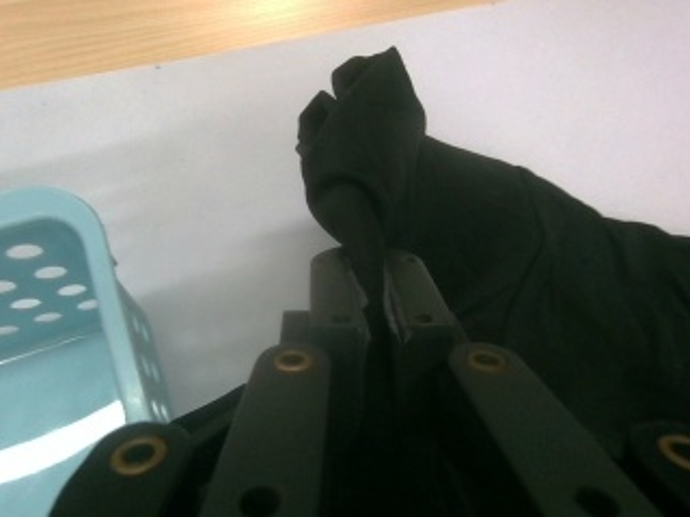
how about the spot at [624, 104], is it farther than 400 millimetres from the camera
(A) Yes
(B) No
B
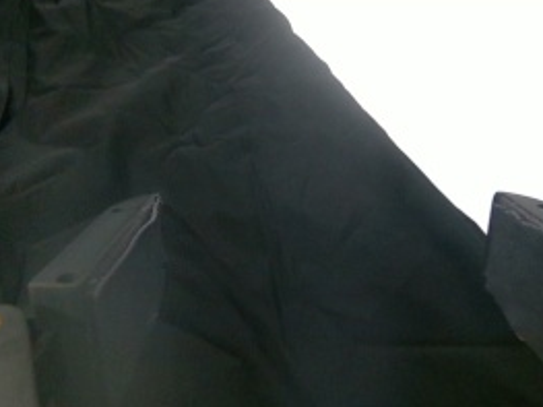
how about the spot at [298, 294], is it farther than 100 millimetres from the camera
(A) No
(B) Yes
B
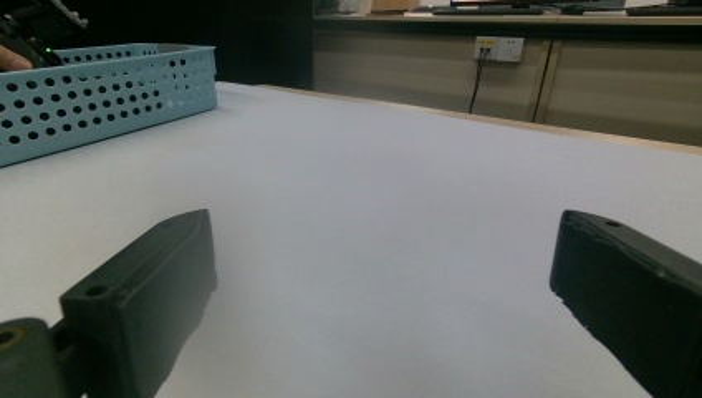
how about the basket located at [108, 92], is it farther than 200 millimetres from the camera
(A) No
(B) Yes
B
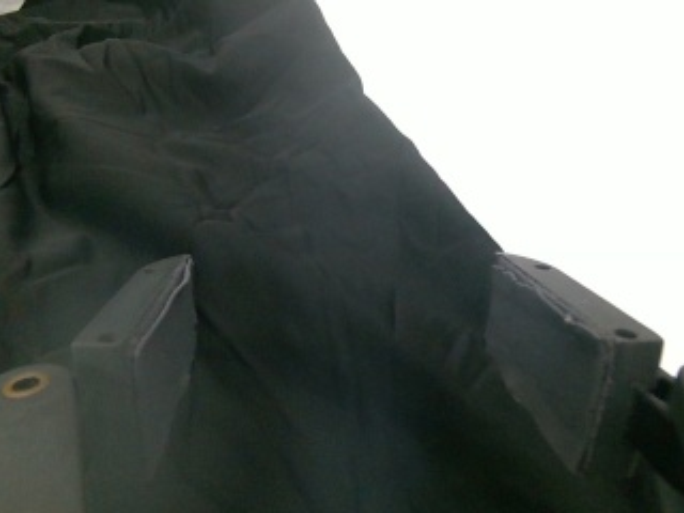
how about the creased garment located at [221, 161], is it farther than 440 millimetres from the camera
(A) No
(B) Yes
A
